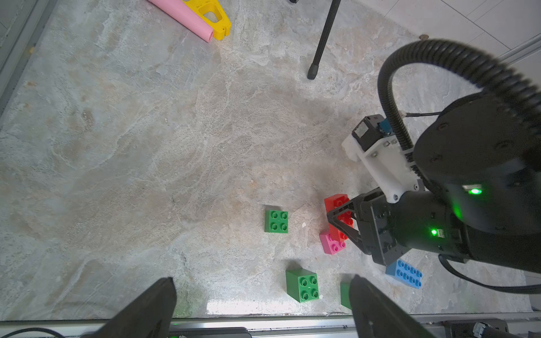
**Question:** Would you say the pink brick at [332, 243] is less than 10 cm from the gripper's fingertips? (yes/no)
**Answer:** No.

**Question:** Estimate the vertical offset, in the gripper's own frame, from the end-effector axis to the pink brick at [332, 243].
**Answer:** 14.3 cm down.

